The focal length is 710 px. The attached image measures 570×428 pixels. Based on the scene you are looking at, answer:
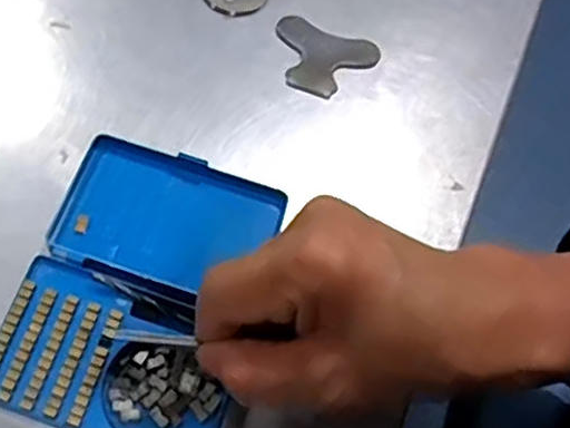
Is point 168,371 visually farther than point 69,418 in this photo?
Yes

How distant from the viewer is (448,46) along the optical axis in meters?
0.458

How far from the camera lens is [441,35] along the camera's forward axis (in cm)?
46.0

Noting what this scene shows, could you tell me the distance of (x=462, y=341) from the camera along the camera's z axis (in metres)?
0.243

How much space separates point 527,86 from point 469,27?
1668 millimetres

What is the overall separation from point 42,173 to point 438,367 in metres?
0.390

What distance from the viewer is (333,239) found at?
23.7 centimetres

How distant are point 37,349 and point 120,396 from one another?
1.69 inches

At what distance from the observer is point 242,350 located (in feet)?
0.848

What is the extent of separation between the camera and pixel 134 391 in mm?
311

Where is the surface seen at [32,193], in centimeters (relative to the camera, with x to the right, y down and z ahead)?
(-19.7, -1.6, 53.2)

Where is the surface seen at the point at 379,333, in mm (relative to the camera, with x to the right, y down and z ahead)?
(29, 38, 237)

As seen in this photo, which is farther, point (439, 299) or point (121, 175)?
point (121, 175)

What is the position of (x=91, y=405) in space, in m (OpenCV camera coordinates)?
(-0.081, 0.080, 0.290)

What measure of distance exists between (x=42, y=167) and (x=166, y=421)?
0.296m

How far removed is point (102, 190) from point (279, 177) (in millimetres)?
186

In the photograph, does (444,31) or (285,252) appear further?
(444,31)

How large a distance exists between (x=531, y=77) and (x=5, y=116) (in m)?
1.772

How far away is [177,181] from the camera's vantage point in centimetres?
36.4

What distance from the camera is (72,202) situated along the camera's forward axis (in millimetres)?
343

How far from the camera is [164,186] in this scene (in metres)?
0.362

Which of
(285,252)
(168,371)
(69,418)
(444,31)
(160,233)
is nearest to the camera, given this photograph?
(285,252)

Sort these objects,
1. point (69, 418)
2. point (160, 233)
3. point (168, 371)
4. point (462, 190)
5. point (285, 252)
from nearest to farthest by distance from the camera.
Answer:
point (285, 252)
point (69, 418)
point (168, 371)
point (160, 233)
point (462, 190)
